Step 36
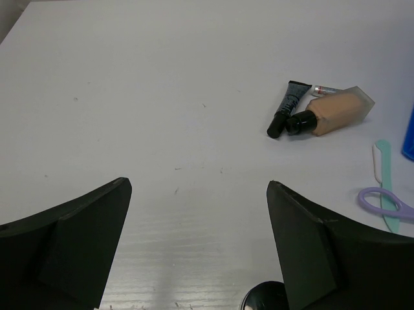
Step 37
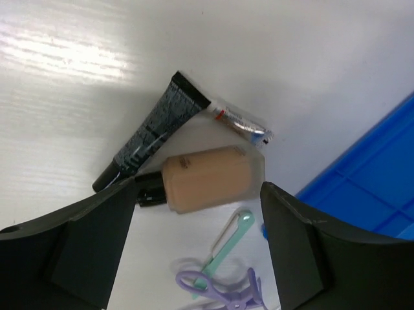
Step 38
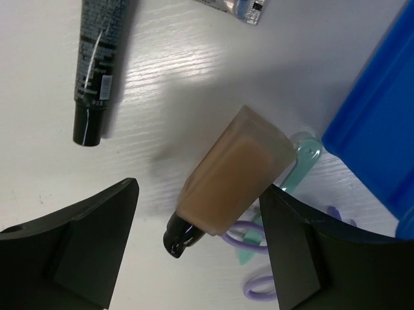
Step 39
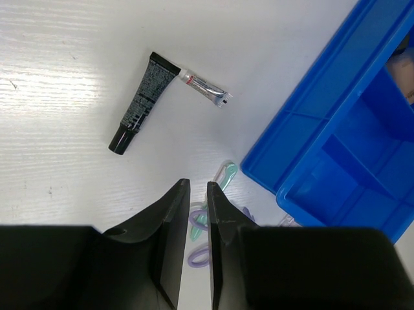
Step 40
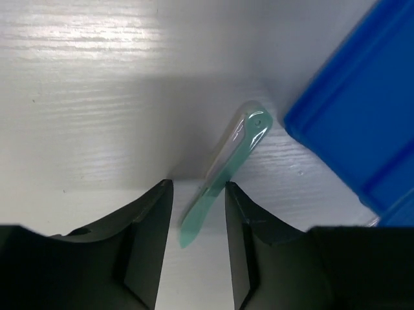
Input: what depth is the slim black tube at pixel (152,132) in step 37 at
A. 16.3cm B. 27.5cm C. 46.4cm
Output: A. 16.3cm
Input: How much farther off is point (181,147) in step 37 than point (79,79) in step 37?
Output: 3.0cm
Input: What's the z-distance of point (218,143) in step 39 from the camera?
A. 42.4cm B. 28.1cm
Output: B. 28.1cm
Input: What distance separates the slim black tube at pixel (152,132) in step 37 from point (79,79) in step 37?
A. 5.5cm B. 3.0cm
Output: A. 5.5cm
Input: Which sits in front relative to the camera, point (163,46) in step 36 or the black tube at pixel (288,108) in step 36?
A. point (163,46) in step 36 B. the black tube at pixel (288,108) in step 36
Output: B. the black tube at pixel (288,108) in step 36
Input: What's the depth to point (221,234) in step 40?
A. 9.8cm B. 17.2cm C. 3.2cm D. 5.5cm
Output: B. 17.2cm
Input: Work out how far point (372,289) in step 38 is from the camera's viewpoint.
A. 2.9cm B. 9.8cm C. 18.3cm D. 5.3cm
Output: D. 5.3cm
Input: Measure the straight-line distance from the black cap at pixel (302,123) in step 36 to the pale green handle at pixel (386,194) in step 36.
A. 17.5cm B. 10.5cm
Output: B. 10.5cm
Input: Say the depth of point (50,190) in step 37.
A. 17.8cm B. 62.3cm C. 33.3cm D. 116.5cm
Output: A. 17.8cm
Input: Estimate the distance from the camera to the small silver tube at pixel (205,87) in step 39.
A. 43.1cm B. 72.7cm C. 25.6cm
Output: C. 25.6cm
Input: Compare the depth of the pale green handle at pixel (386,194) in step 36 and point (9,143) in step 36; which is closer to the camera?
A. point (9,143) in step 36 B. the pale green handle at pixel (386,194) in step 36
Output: B. the pale green handle at pixel (386,194) in step 36
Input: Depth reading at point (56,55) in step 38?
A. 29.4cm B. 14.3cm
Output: B. 14.3cm
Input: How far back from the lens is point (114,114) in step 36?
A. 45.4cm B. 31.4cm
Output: B. 31.4cm
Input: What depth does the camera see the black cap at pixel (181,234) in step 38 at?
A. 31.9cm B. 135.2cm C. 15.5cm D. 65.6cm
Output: C. 15.5cm
